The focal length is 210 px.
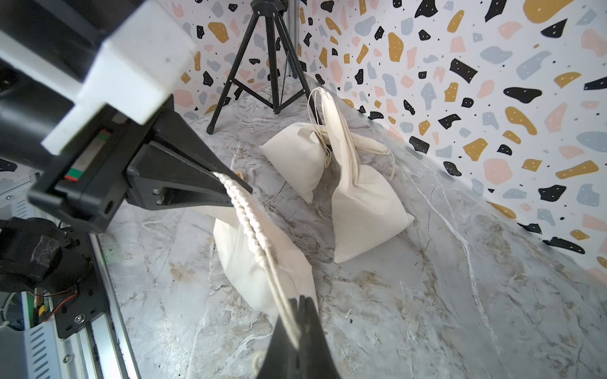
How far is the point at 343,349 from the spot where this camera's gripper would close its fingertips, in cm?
32.8

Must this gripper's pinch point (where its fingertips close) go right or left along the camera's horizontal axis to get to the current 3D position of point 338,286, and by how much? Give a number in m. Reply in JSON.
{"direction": "right", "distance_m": 0.074}

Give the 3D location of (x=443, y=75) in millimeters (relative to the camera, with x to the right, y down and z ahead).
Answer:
(316, -230, 465)

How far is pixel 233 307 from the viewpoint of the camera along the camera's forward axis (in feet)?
1.244

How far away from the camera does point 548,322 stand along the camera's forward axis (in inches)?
14.61

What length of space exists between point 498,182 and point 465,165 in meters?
0.071

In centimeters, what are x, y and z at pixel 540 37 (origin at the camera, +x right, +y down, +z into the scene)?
(38.7, -22.4, 33.8)

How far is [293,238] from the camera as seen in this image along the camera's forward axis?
1.470 ft

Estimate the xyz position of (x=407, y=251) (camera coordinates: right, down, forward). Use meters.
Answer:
(0.223, 0.120, 0.434)

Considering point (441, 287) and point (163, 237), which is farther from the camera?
point (163, 237)

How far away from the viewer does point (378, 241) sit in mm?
396

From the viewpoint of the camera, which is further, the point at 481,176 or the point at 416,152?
the point at 416,152

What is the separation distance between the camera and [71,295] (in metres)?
0.371

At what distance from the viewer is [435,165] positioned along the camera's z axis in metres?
0.561

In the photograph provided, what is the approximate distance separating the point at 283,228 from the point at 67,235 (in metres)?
0.437

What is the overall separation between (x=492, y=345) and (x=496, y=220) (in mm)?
244

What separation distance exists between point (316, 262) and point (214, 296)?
0.197 metres

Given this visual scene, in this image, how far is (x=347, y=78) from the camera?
66.2 cm

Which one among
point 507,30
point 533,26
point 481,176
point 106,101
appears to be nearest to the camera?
point 106,101

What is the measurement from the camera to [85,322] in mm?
357

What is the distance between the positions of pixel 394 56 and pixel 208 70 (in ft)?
1.719

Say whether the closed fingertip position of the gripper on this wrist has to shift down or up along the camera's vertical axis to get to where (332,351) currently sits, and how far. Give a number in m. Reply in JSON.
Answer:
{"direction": "down", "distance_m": 0.198}

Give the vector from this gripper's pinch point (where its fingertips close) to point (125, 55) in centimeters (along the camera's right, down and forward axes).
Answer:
(-5.5, -8.9, -2.9)

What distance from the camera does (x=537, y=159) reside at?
1.344ft

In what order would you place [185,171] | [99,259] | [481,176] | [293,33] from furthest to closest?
1. [293,33]
2. [481,176]
3. [99,259]
4. [185,171]

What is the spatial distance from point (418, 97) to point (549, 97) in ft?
0.725

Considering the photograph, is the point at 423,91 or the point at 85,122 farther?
the point at 423,91
